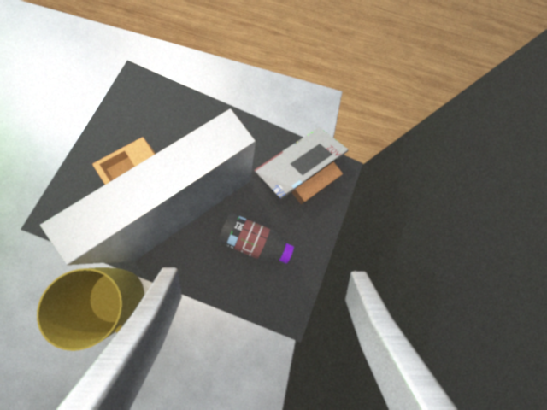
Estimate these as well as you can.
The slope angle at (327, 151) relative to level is 24 deg.
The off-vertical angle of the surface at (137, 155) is 90 deg.
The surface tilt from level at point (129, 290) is 88 deg.
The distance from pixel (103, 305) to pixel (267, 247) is 27.0 centimeters.
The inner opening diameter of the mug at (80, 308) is 9.0 centimeters.
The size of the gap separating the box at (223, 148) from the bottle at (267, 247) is 3.1 centimeters.
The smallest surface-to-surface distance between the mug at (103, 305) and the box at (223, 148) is 1.0 centimeters.
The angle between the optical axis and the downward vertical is 13 deg.
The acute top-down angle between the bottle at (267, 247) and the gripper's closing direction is 21 deg.
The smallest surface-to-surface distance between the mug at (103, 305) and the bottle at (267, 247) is 13.1 centimeters.
